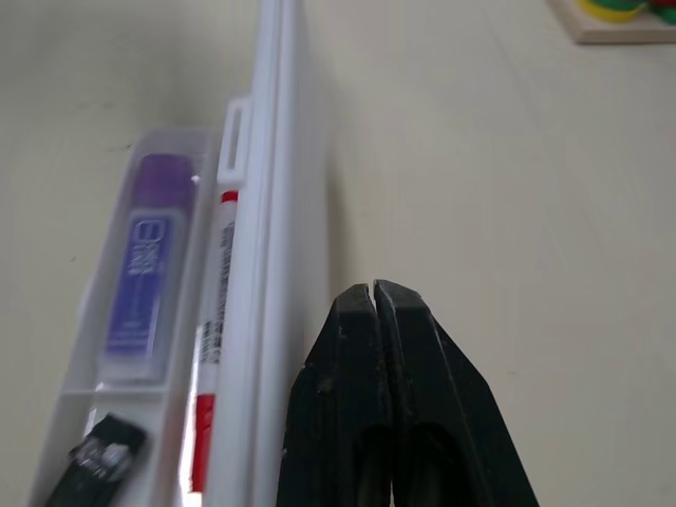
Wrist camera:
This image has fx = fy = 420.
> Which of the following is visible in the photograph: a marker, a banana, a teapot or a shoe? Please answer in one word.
Marker
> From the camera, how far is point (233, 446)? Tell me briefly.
Looking through the camera, point (233, 446) is about 7.0 centimeters away.
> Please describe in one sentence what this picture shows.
A dark gripper is positioned beside a white plastic case whose tray holds a purple-capped container, a red and white marker and a dark object, all on a pale surface, with part of a wooden item bearing colourful pieces in the top right corner.
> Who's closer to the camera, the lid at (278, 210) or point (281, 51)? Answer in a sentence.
In the depth comparison of the lid at (278, 210) and point (281, 51), the closer one is the lid at (278, 210).
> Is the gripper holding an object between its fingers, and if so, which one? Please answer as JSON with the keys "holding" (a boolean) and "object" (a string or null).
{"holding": false, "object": null}
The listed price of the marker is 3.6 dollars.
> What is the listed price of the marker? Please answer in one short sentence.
The listed price of the marker is 3.6 dollars.
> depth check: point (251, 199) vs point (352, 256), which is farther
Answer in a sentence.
Of the pair point (251, 199) and point (352, 256), the one farther out is point (352, 256).
